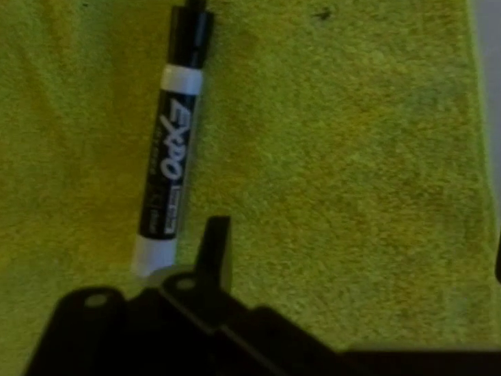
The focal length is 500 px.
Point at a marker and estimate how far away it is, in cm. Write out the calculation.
Pixel: (192, 19)
Edges: (153, 133), (194, 140)
Size in the image = √((194 − 153)² + (140 − 133)²) = 42 px
Real size ≈ 1.7 cm
Depth = focal length × real size ÷ size in the image = 500 × 1.7 ÷ 42 = 20.2 cm
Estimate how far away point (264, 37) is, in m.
0.21
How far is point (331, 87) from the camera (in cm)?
21.3
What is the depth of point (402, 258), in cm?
22.1
